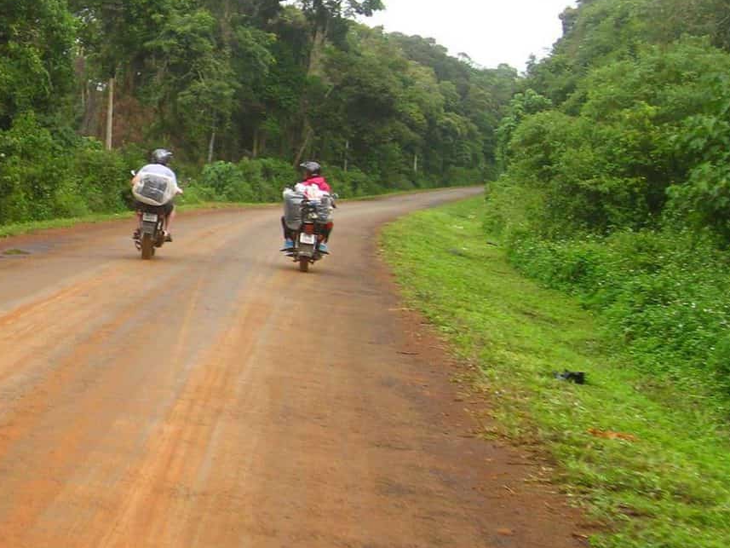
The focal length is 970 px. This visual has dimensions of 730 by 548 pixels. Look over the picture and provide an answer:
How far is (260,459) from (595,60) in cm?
2817

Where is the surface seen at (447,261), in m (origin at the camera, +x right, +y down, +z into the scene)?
(1.67, -0.26, 19.79)

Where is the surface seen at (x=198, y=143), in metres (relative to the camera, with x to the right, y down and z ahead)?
(-7.29, -5.69, 41.85)

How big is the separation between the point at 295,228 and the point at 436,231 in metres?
14.7

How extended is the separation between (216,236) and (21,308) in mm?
10899

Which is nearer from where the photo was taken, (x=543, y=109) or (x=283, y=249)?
(x=283, y=249)

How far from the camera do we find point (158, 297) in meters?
10.4

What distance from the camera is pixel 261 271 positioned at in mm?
14072

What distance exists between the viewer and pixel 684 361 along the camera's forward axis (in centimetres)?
1016

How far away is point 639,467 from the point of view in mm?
5857

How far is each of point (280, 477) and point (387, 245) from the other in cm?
1665

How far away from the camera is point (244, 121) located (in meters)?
48.5

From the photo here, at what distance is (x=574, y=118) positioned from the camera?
2273cm

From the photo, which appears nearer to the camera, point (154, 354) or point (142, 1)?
point (154, 354)

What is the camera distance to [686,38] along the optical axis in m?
19.9

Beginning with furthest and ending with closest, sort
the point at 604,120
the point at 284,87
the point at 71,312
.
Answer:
the point at 284,87 → the point at 604,120 → the point at 71,312

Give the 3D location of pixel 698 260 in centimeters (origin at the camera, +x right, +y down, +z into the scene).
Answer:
(465, -20, 1376)

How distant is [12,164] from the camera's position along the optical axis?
2048 cm

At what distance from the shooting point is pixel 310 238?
14.7m

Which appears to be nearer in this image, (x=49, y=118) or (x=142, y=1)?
(x=49, y=118)

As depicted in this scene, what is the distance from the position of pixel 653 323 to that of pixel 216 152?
37.5 m

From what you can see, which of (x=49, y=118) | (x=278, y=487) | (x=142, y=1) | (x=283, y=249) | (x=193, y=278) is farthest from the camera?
(x=142, y=1)

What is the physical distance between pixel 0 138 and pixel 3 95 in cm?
186
